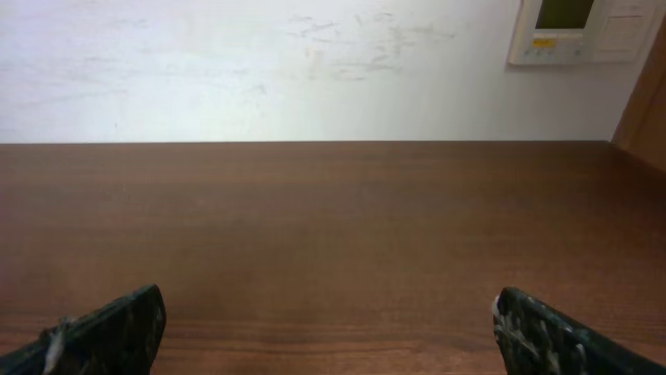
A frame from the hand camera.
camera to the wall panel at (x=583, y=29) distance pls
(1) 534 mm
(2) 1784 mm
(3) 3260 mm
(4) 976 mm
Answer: 1
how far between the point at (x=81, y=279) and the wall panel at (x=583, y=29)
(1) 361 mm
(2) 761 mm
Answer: 2
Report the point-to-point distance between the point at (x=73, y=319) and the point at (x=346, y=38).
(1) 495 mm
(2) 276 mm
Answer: 1
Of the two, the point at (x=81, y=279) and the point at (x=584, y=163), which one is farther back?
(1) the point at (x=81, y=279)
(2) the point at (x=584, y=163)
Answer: 2
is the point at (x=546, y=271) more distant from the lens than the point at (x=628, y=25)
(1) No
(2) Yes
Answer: 1
